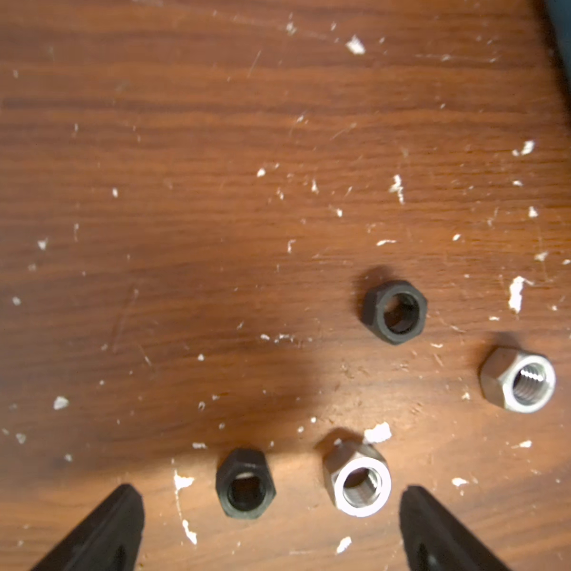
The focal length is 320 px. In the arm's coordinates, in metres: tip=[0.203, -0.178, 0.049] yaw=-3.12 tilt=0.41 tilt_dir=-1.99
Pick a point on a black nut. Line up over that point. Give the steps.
Black nut: pixel (245, 489)
Where the gripper would land: (252, 439)
Error right in the picture ~ -0.003 m
Error up in the picture ~ -0.015 m
Picture right, in the arm's axes = (cos(yaw), sin(yaw)) = (cos(-3.12), sin(-3.12)) = (-1.000, -0.022)
Picture up, in the arm's axes = (-sin(yaw), cos(yaw)) = (0.022, -1.000)
Move = error right * picture right + error up * picture up = -0.003 * (-1.000, -0.022) + (-0.015) * (0.022, -1.000) = (0.003, 0.015) m
Goal = tip + move = (0.203, -0.178) + (0.003, 0.015) = (0.206, -0.163) m
Distance to move = sqrt(0.003**2 + 0.015**2) = 0.015 m
Lined up before the move (within 0.02 m)? 0.015 < 0.02, so yes
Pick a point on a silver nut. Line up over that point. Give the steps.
Silver nut: pixel (356, 485)
Where the gripper would land: (252, 439)
Error right in the picture ~ 0.043 m
Error up in the picture ~ -0.019 m
Picture right, in the arm's axes = (cos(yaw), sin(yaw)) = (cos(-3.12), sin(-3.12)) = (-1.000, -0.022)
Picture up, in the arm's axes = (-sin(yaw), cos(yaw)) = (0.022, -1.000)
Move = error right * picture right + error up * picture up = 0.043 * (-1.000, -0.022) + (-0.019) * (0.022, -1.000) = (-0.043, 0.018) m
Goal = tip + move = (0.203, -0.178) + (-0.043, 0.018) = (0.160, -0.160) m
Distance to move = sqrt((-0.043)**2 + 0.018**2) = 0.047 m
Lined up before the move (within 0.02 m)? 0.047 >= 0.02, so no
